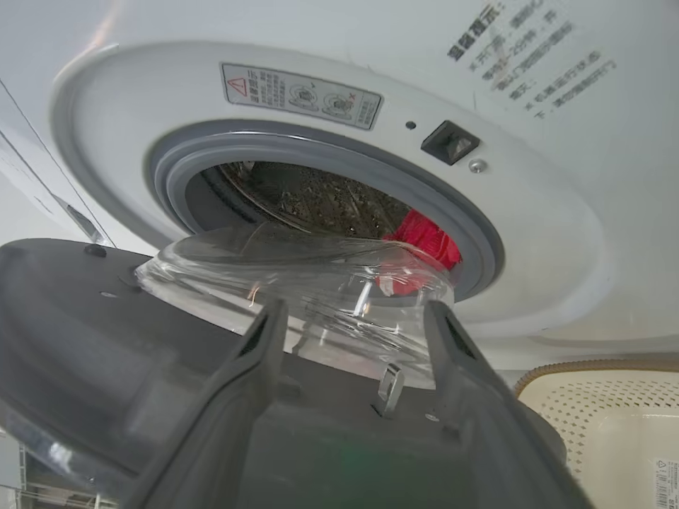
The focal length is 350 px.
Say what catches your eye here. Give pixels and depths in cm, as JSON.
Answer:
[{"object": "warning sticker", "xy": [302, 95], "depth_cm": 16.9}, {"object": "white front-loading washing machine", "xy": [600, 177], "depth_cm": 14.7}]

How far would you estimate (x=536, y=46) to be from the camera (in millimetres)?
104

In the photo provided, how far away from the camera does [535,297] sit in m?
0.332

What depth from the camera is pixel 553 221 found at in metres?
0.214

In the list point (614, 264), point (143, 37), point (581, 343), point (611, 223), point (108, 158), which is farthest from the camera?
point (581, 343)

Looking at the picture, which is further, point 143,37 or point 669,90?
point 143,37

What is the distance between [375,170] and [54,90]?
183 mm

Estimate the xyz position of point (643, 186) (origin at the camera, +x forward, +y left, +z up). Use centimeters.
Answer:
(14.5, -13.3, 2.9)

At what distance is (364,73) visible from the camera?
147 mm

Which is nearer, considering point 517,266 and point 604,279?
point 604,279

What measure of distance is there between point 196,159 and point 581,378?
1.591 feet

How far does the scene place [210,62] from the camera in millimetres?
160

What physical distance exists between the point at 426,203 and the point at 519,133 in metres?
0.090

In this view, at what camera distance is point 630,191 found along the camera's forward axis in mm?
150

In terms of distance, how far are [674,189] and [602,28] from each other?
91 mm

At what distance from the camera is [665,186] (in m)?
0.141

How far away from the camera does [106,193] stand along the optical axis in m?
0.328

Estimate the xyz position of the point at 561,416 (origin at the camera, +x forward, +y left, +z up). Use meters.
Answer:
(0.450, -0.296, -0.216)
